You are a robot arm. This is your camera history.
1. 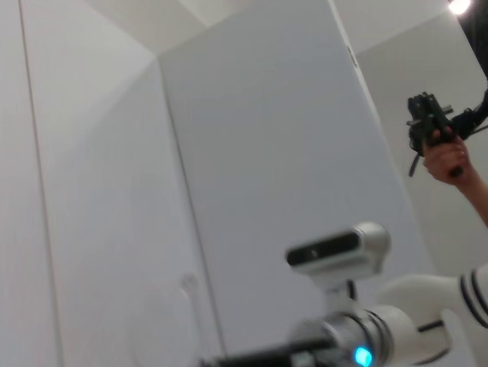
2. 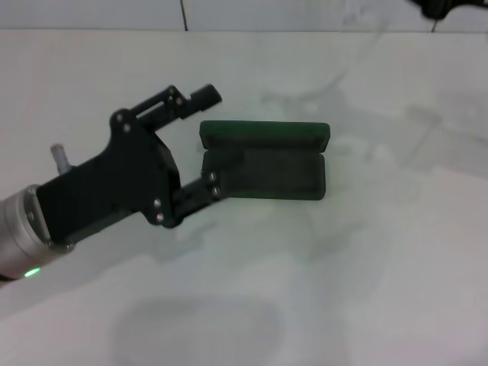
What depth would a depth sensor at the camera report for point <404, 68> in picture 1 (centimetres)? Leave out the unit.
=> 204.7
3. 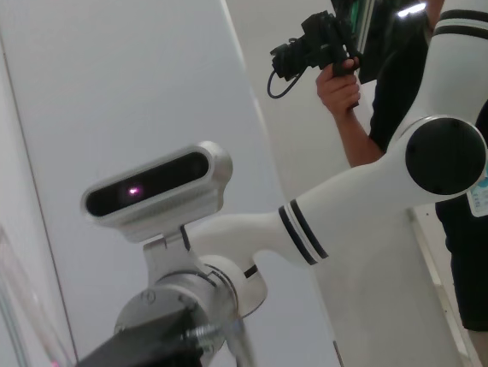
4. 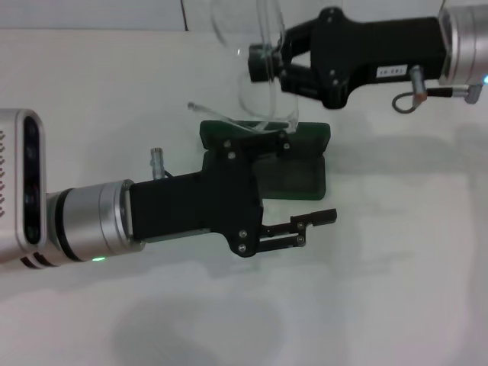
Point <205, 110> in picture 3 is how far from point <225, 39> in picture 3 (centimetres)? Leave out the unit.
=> 12.6
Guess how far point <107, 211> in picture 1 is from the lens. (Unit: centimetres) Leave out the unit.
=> 78.1
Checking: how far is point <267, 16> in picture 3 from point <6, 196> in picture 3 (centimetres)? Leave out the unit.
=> 143.2
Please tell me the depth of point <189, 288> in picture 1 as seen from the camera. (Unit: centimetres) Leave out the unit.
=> 91.5
